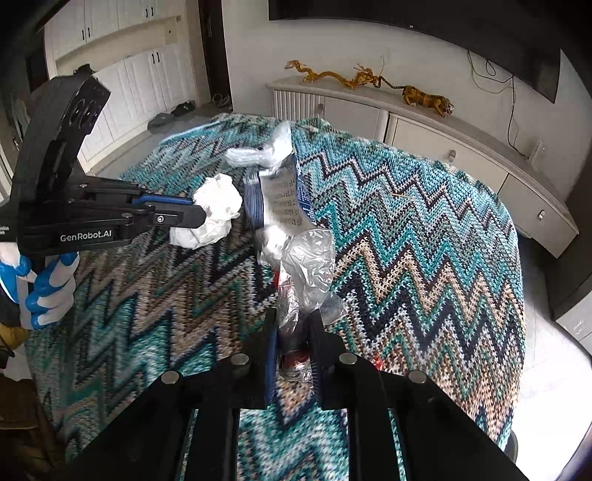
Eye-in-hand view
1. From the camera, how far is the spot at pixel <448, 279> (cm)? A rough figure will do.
It's roughly 17 cm from the lens.
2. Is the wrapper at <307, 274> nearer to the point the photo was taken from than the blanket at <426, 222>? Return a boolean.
True
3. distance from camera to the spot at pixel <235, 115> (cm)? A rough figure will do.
Roughly 40 cm.
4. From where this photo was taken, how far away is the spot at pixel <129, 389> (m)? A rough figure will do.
About 0.12 m.
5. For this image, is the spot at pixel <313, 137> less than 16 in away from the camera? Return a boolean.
True
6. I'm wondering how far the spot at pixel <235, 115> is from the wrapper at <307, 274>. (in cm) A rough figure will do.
43 cm or so.
